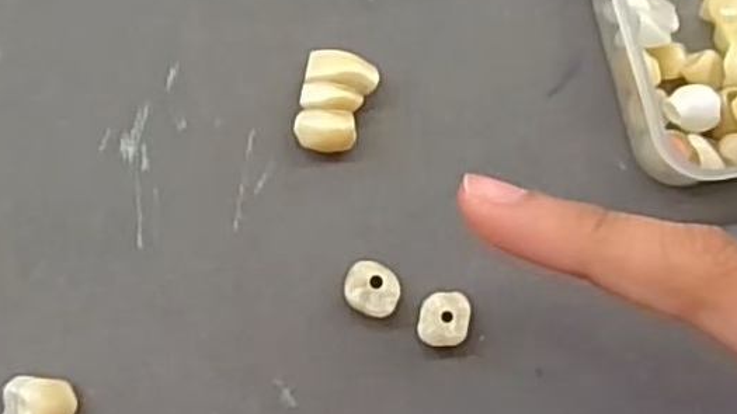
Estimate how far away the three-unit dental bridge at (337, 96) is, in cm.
17.6
